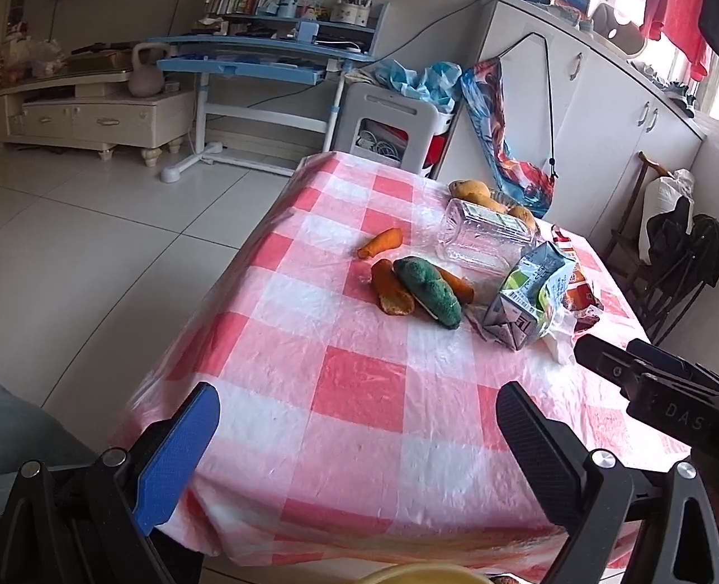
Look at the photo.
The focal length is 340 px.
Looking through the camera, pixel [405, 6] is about 101.1cm away.
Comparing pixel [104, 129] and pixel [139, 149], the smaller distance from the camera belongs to pixel [104, 129].
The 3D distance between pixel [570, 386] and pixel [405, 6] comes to 143.1cm.
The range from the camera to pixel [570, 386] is 25.2cm.
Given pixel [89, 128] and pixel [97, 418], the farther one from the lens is pixel [89, 128].
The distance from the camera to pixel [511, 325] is 26.1cm.
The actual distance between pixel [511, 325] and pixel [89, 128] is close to 174.1cm.
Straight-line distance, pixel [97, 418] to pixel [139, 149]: 135.0cm.
